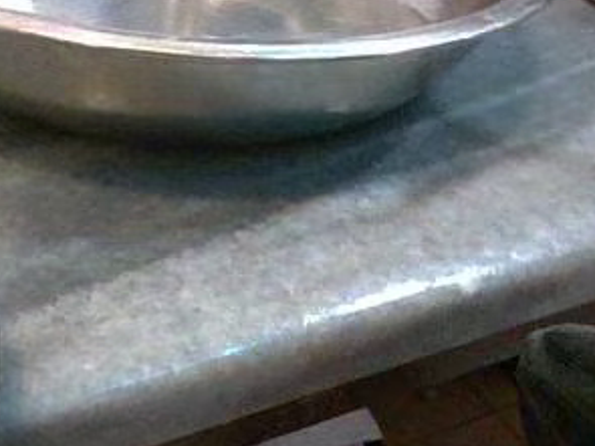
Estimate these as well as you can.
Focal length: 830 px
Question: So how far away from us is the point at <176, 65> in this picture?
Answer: 0.122m

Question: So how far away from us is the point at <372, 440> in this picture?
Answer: 0.710m

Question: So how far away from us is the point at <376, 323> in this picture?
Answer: 0.132m

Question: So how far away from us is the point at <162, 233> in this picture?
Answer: 0.131m

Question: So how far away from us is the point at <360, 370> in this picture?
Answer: 0.135m

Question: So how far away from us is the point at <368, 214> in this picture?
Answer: 0.145m

